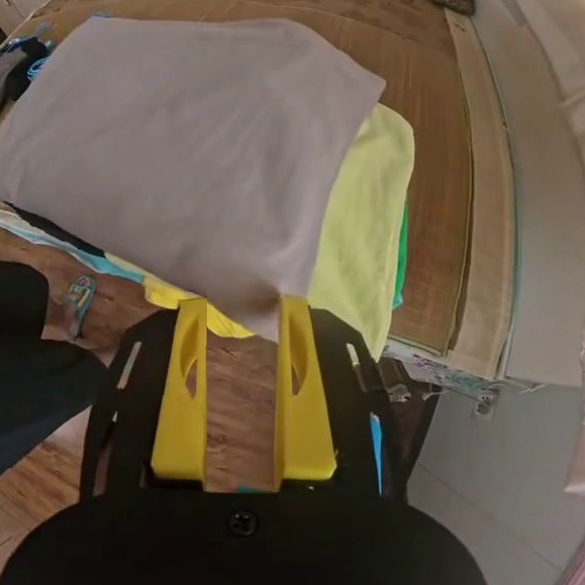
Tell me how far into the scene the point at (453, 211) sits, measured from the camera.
approximately 70.6 cm
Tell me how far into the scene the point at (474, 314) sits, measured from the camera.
approximately 66.1 cm
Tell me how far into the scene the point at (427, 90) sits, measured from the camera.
approximately 79.6 cm
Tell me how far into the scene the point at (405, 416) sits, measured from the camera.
approximately 116.5 cm
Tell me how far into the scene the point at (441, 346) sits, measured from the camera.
approximately 63.2 cm
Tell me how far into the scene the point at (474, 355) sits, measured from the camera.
approximately 64.4 cm
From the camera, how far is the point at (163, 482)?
approximately 5.2 cm
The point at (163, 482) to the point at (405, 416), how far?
approximately 134.2 cm
